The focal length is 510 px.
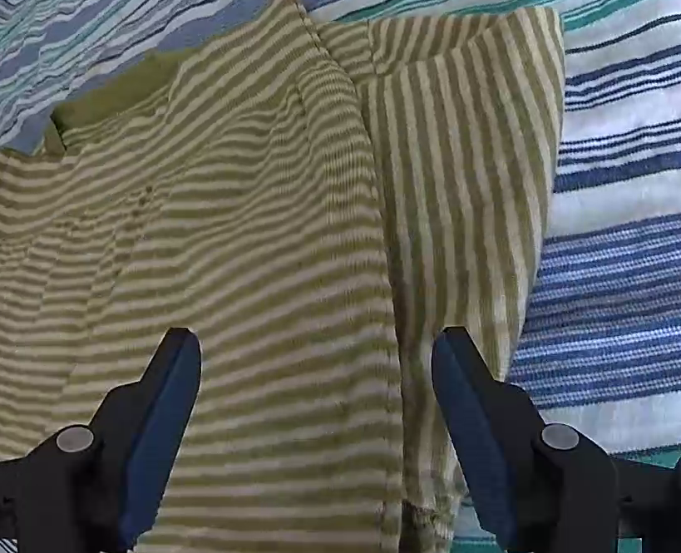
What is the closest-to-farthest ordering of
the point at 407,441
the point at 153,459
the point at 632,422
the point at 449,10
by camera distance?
the point at 153,459, the point at 632,422, the point at 407,441, the point at 449,10

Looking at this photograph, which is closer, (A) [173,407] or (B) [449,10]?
(A) [173,407]

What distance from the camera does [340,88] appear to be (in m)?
0.20

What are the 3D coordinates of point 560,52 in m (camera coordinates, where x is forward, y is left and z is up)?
(0.155, -0.079, 0.076)

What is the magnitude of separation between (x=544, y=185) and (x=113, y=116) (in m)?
0.29

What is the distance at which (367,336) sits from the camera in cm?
15.5

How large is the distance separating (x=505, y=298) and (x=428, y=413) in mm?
38

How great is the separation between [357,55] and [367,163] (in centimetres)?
5.7

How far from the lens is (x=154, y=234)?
0.757 feet

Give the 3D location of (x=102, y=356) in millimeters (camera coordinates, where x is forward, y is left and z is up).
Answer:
(218, 109, -40)

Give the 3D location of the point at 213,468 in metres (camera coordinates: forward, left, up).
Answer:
(0.163, 0.042, -0.067)

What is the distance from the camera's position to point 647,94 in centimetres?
13.6

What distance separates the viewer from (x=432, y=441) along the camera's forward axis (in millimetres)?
133

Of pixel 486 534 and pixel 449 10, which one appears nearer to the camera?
pixel 486 534

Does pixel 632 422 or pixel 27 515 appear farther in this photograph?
pixel 632 422

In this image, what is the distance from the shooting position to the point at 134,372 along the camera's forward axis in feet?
0.66

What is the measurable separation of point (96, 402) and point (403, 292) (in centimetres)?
14.8

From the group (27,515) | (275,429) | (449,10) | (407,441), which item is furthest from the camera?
(449,10)

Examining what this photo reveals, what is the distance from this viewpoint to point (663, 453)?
0.341 ft

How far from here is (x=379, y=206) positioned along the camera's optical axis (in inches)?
6.71

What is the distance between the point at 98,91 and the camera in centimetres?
31.6

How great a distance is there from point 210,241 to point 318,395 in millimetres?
87

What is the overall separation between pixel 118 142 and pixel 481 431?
0.29m
